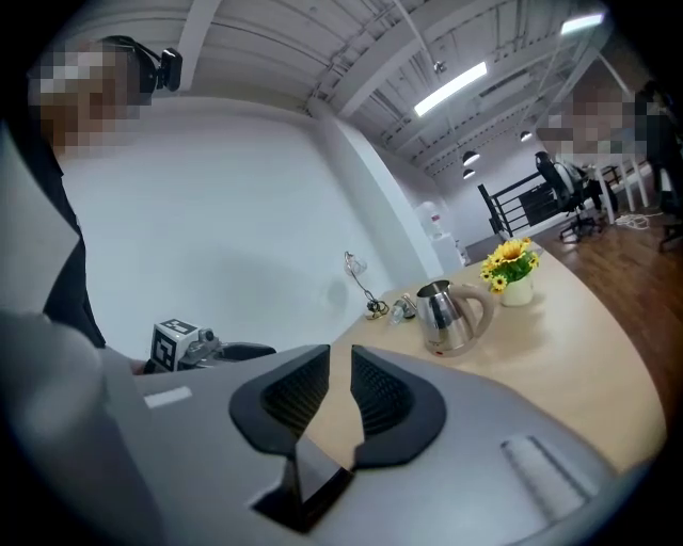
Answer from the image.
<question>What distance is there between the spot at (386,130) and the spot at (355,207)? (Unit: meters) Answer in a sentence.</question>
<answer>The straight-line distance between the spot at (386,130) and the spot at (355,207) is 2.375 m.</answer>
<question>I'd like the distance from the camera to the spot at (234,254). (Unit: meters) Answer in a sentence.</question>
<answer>The spot at (234,254) sits 0.653 m from the camera.</answer>
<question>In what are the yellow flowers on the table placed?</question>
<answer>The yellow flowers are in a white pot.</answer>
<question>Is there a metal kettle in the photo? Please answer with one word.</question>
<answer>Yes</answer>
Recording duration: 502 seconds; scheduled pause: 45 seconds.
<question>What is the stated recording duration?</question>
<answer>502 seconds</answer>
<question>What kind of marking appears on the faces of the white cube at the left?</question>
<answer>The cube bears black-and-white, square, marker-like patterns.</answer>
